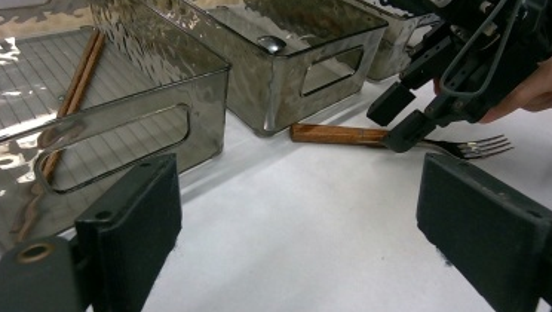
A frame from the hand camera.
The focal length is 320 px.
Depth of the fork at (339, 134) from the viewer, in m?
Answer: Around 0.277 metres.
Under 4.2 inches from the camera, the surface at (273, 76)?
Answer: Nope.
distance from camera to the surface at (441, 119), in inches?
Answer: I'd estimate 9.3 inches.
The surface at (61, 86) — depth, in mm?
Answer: The camera is 279 millimetres from the surface at (61, 86).
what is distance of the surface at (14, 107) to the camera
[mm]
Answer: The surface at (14, 107) sits about 252 millimetres away.
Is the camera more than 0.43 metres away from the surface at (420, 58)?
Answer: Nope.
